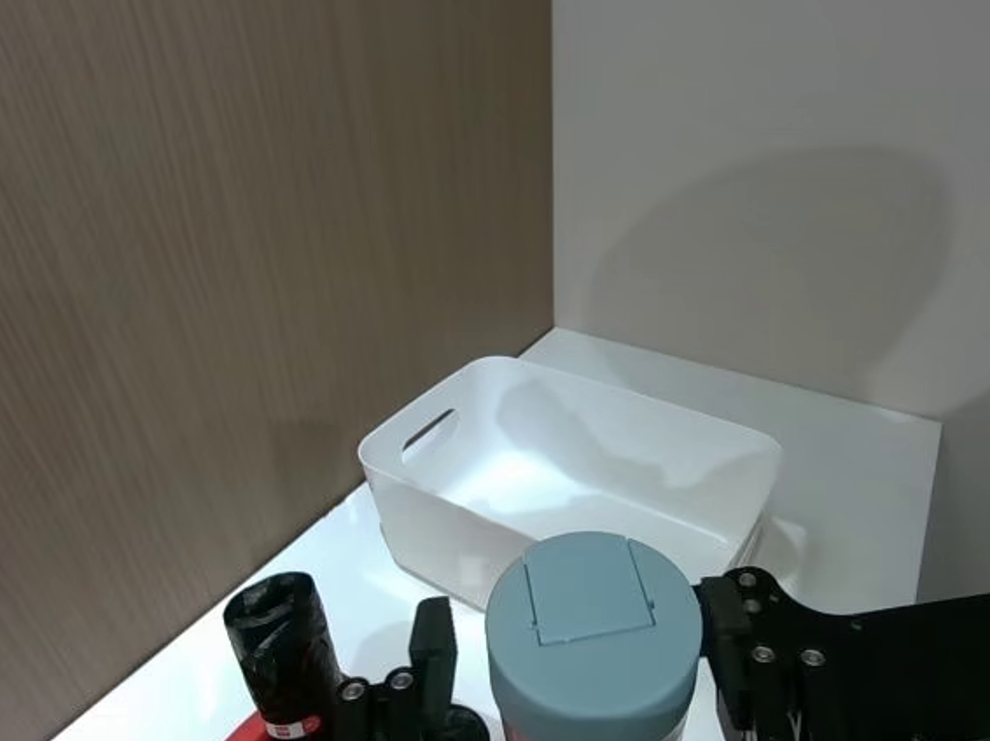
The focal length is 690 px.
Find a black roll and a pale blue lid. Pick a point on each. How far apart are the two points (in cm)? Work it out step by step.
Black roll: pixel (275, 619), depth ≈ 34.7 cm
Pale blue lid: pixel (593, 616), depth ≈ 16.7 cm
Gap across the image ≈ 16.2 cm
Depth gap = 34.7 − 16.7 = 18.0 cm
Total distance = √(gap across the image² + depth gap²) = √(16.2² + 18.0²) = 24.2 cm
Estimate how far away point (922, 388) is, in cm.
74.9
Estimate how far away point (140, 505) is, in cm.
48.4
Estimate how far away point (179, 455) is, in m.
0.50
